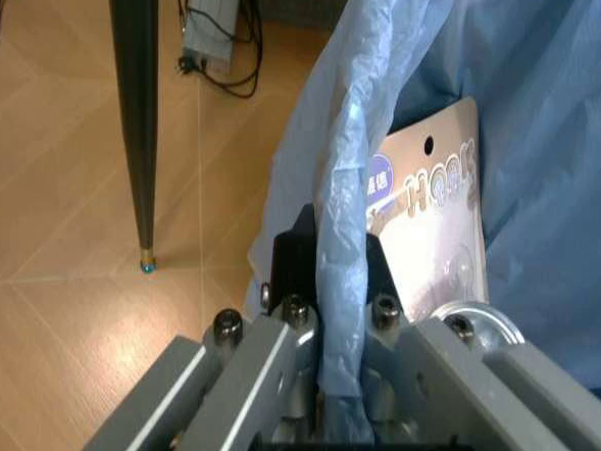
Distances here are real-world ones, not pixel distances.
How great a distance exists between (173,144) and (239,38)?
341mm

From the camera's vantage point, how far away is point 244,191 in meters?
0.883

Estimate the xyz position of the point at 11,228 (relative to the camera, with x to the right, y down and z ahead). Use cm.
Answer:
(-63.8, 0.4, 70.9)

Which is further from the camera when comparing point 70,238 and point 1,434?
point 70,238

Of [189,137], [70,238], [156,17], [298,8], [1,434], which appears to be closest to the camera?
[156,17]

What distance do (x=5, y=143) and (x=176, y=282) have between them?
1.529ft

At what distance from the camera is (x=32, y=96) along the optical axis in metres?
0.795

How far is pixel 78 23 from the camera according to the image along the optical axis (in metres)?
0.877

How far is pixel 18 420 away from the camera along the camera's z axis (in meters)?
0.628

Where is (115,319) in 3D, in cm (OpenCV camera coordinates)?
(-40.9, 15.7, 71.9)

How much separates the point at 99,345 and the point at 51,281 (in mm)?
151

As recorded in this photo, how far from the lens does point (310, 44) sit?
108.0 cm

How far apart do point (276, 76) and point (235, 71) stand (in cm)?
12.4

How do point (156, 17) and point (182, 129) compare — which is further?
point (182, 129)

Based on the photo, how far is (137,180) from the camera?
508 mm

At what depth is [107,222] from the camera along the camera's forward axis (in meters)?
0.766

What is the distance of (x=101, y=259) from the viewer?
0.743m
